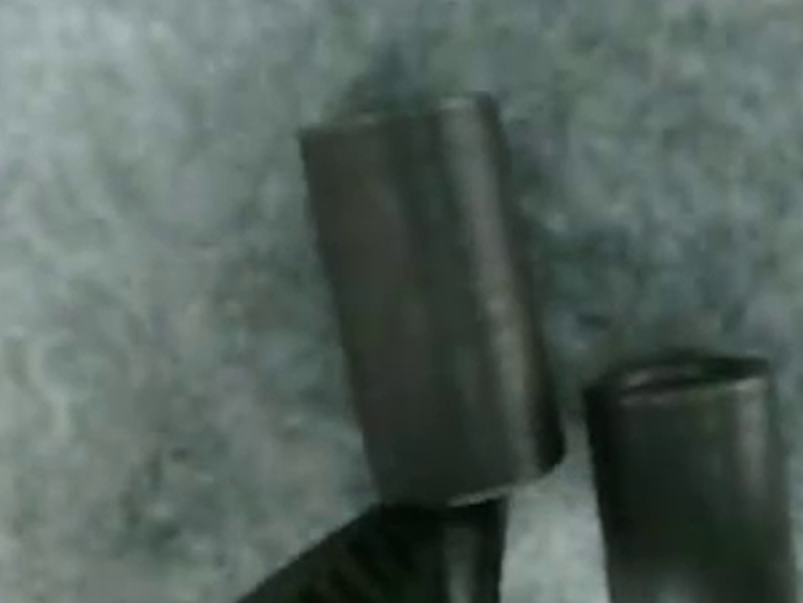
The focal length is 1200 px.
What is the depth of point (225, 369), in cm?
10.9
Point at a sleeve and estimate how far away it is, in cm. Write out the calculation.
Pixel: (694, 542)
Edge pixels: (605, 570), (791, 549)
Apparent size = sqrt((791 - 605)^2 + (570 - 549)^2) = 187 px
Physical size: about 1.6 cm
Depth = focal length * physical size / apparent size = 1200 * 1.6 / 187 = 10.3 cm
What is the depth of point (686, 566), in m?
0.101
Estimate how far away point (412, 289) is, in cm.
9.8
